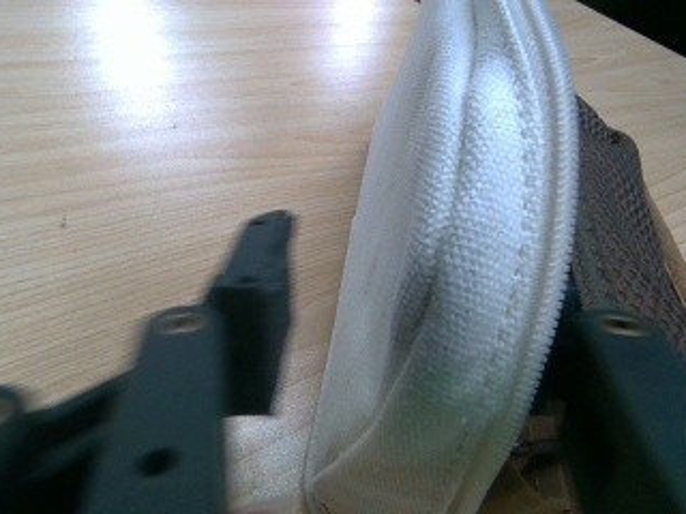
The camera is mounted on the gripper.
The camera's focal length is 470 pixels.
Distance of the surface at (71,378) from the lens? around 13.5 centimetres
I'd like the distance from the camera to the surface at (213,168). around 21.3 centimetres
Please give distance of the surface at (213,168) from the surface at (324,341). around 10.2 centimetres
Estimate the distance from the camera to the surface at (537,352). around 6.3 centimetres
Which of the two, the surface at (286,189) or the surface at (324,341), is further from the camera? the surface at (286,189)
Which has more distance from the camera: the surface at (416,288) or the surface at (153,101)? the surface at (153,101)
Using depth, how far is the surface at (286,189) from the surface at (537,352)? around 16.5 centimetres
